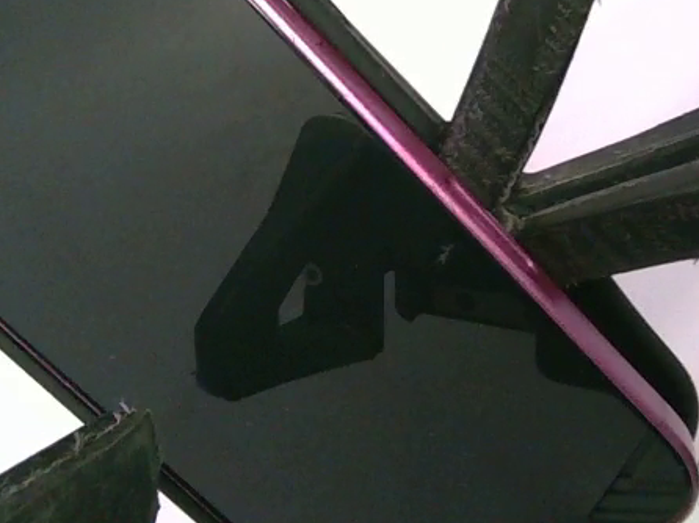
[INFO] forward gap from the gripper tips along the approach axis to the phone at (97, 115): 2 cm.
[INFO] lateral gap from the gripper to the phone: Left: 5 cm.
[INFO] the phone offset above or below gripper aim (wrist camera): Up: 4 cm.
